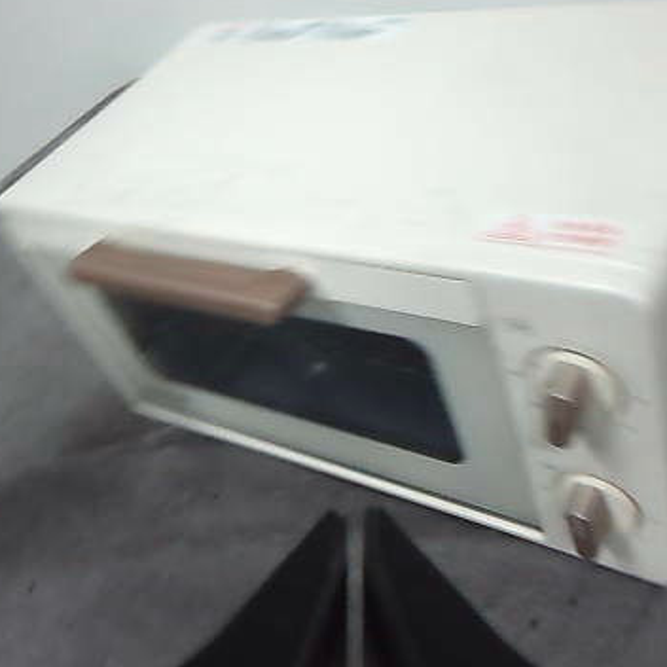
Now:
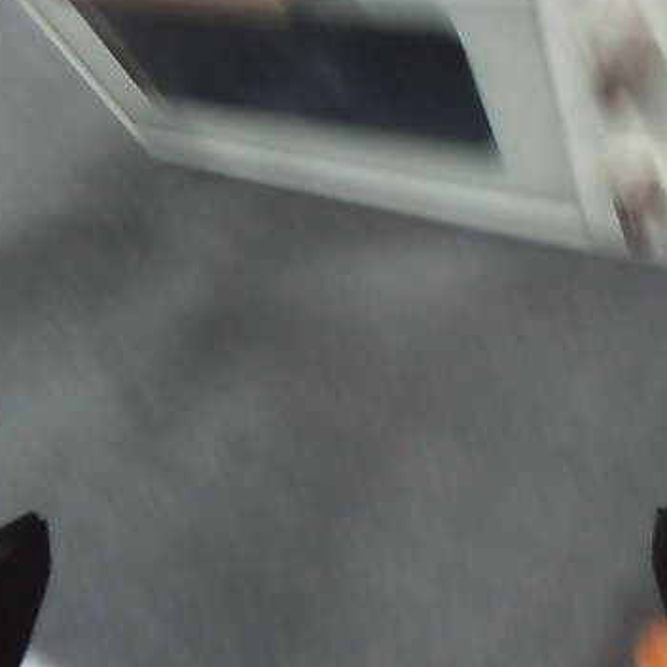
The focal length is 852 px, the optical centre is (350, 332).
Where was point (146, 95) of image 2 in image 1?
[146, 376]
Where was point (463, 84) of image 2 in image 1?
[433, 397]
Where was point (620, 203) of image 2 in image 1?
[569, 516]
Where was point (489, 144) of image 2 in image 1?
[455, 448]
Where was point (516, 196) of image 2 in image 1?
[477, 493]
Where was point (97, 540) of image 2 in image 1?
out of view
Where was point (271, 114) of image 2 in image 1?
[261, 398]
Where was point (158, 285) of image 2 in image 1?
[132, 546]
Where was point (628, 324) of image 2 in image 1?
[580, 626]
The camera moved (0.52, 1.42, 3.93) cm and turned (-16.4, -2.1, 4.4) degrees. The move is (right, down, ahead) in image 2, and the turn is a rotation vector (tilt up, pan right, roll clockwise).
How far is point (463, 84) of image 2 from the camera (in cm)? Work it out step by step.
Match in image 1: (433, 397)
Lens distortion: small
With the camera's turn undone = (433, 397) rotated by (16.4, 2.1, -4.4) degrees = (462, 142)
Shift in y = 142 - 84 = 58 px
Pixels from centre = 142 - 332 = -190 px
Depth = (focal length * move down - pixels from centre * move ahead) / shift = (852 * 1.42 - (-190) * 3.93) / 58 = (1209.84 - (-746.7)) / 58 = 1956.54 / 58 = 33.7 cm
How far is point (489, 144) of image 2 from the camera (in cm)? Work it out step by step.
Match in image 1: (455, 448)
Lens distortion: small
With the camera's turn undone = (455, 448) rotated by (16.4, 2.1, -4.4) degrees = (487, 193)
Shift in y = 193 - 144 = 49 px
Pixels from centre = 193 - 332 = -139 px
Depth = (focal length * move down - pixels from centre * move ahead) / shift = (852 * 1.42 - (-139) * 3.93) / 49 = (1209.84 - (-546.27)) / 49 = 1756.11 / 49 = 35.8 cm
